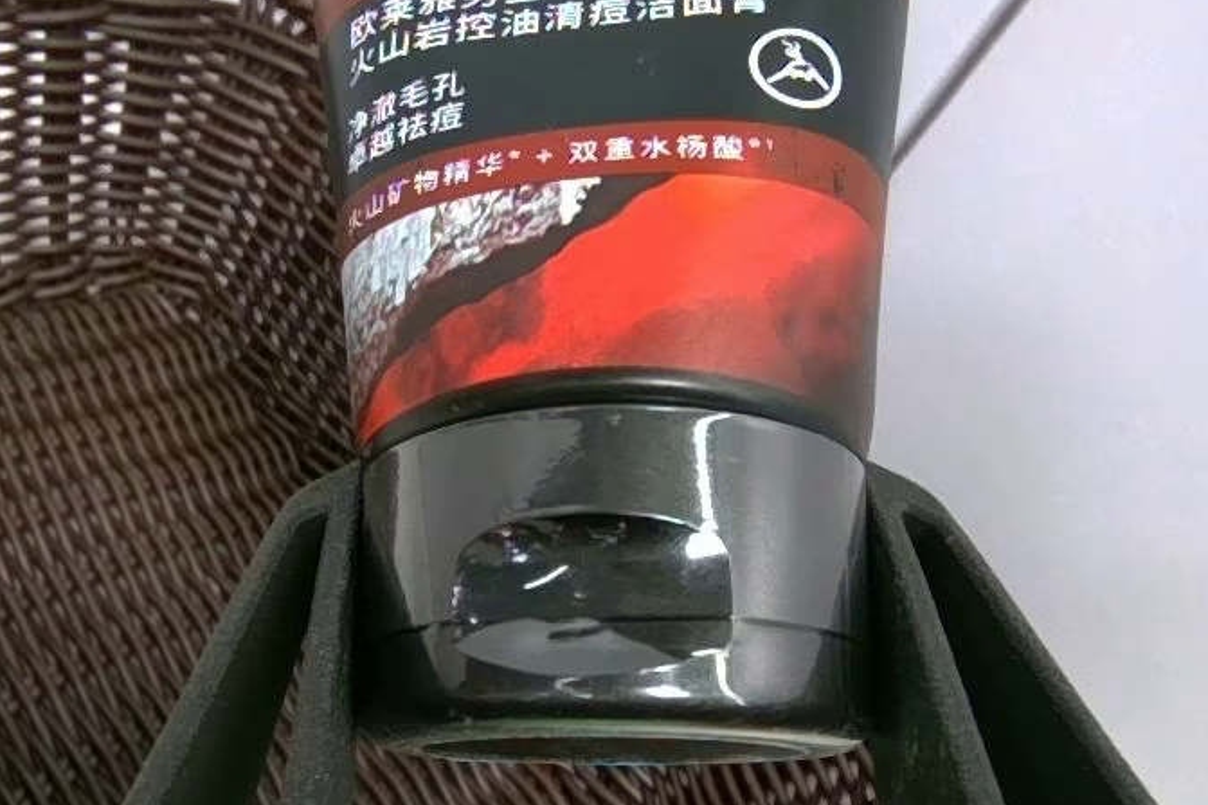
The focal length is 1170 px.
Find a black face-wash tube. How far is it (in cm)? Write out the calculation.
Position in the image: (611, 67)
Edges: (348, 332), (874, 332)
Size in pixels = 874 - 348 = 526 px
Actual size ≈ 4.4 cm
Depth = focal length × actual size / size in pixels = 1170 × 4.4 / 526 = 9.8 cm
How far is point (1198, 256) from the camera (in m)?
0.20
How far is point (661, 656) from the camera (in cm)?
8.4
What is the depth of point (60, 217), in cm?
32.0
